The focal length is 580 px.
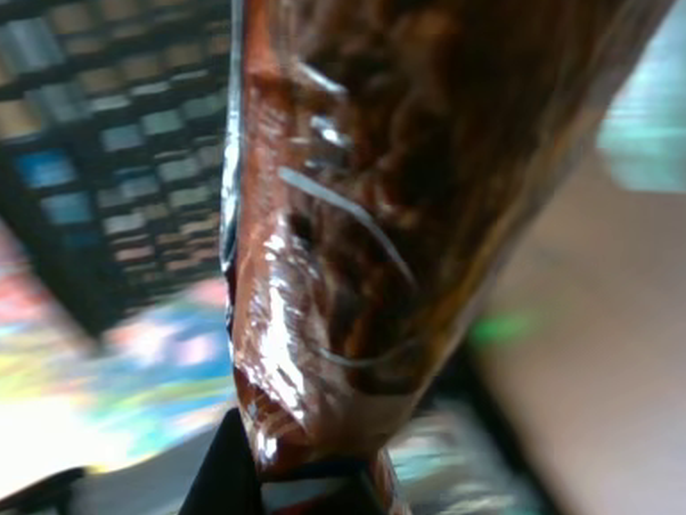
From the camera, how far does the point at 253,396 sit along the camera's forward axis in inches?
2.72

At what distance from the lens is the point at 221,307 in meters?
1.441

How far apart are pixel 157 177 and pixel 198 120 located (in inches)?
1.84

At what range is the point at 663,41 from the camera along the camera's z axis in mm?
160

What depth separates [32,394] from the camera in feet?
4.544

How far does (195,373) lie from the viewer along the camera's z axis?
1.645 meters

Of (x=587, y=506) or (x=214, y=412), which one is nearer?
(x=587, y=506)

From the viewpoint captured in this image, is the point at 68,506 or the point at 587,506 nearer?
the point at 587,506

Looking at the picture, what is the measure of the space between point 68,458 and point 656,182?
75.78 inches

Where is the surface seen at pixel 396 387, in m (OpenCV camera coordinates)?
(0.006, 0.014, 0.064)

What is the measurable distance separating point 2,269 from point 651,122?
1125 millimetres

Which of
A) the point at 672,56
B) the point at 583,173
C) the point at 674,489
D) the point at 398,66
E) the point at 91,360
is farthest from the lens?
the point at 91,360

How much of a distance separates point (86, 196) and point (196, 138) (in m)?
0.076

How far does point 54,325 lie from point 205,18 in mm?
1126

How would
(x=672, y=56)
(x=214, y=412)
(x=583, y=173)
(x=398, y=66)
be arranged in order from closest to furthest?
(x=398, y=66)
(x=672, y=56)
(x=583, y=173)
(x=214, y=412)

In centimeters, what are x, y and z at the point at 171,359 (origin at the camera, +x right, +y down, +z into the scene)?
(-46.6, 27.7, 153.4)

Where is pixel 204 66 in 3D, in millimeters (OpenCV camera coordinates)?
(-77, -105, 309)

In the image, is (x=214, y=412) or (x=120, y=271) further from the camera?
(x=214, y=412)

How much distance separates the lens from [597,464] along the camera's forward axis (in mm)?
345

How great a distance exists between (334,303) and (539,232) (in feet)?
0.903

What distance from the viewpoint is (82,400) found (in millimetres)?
1501

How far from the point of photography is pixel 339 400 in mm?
65

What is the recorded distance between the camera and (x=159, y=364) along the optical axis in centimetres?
153.1
